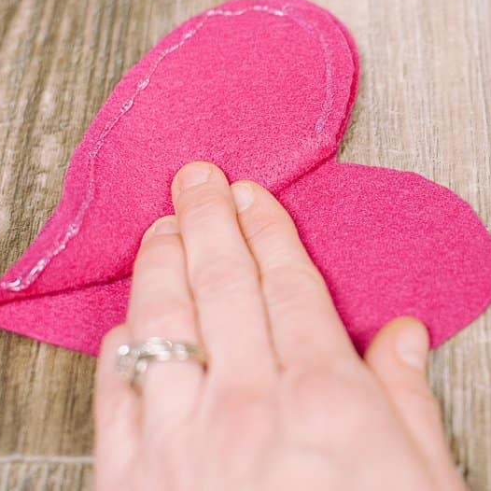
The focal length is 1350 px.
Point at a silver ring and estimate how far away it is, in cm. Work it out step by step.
Location: (152, 355)
Edge pixels: (115, 362), (199, 349)
Size in pixels = √((199 − 115)² + (362 − 349)²) = 85 px
Real size ≈ 2.2 cm
Depth = focal length × real size ÷ size in pixels = 1350 × 2.2 ÷ 85 = 34.9 cm
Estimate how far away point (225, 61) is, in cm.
42.3
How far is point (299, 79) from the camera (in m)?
0.42
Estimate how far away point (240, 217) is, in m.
0.39
